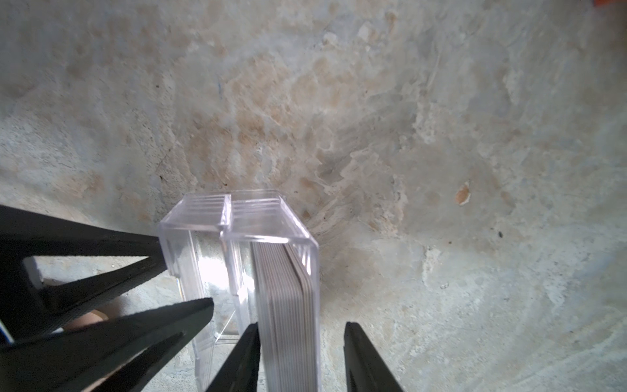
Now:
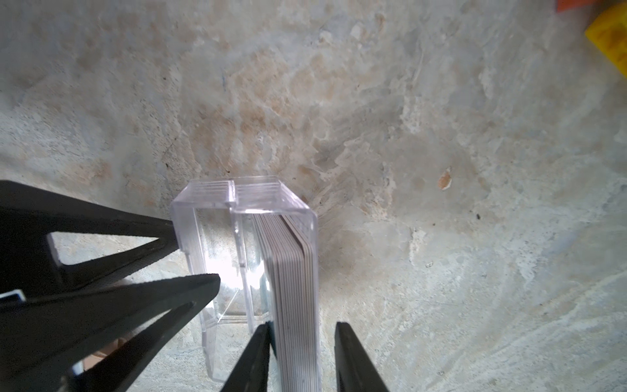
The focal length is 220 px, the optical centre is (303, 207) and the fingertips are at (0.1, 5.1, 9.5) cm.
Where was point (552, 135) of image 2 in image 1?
[588, 144]
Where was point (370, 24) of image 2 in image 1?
[380, 24]
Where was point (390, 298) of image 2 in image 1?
[401, 321]
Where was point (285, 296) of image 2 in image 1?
[282, 336]
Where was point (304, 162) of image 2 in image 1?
[307, 174]
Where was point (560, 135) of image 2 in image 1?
[597, 144]
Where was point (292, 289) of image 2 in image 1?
[289, 330]
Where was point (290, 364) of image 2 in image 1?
out of view
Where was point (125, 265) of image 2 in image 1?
[113, 286]
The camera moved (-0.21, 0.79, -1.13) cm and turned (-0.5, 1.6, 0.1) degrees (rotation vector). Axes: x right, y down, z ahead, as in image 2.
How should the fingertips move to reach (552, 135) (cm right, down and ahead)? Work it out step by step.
In image 1: (588, 144)
Lens distortion: small
Without the rotation = (588, 144) rotated by (0.5, -1.6, -0.1) degrees = (573, 144)
Disparity in x = 573 - 552 = 21 px
Pixels from centre = 573 - 303 = 270 px
Depth = (focal length * move right - pixels from centre * move ahead) / disparity = (220 * (-0.21) - 270 * (-1.13)) / 21 = (-46.2 - (-305.1)) / 21 = 258.9 / 21 = 12.3 cm
Right of the camera: about 13.9 cm
Down from the camera: about -3.8 cm
From the fingertips = (right, down, depth) - fingertips = (13.9, -3.8, 12.3) - (0.1, 5.1, 9.5) = (13.8, -8.9, 2.8) cm
Would closing now pinch that exact spot? no
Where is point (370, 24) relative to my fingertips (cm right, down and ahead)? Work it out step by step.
In image 1: (380, 24)
Lens distortion: small
Without the rotation = (380, 24) rotated by (0.5, -1.6, -0.1) degrees = (373, 22)
Disparity in x = 373 - 370 = 3 px, too small to triangulate
Depth by eye: about 11.9 cm
Right of the camera: about 3.6 cm
Down from the camera: about -9.2 cm
From the fingertips = (right, down, depth) - fingertips = (3.6, -9.2, 11.9) - (0.1, 5.1, 9.5) = (3.5, -14.3, 2.4) cm
Would closing now pinch that exact spot? no
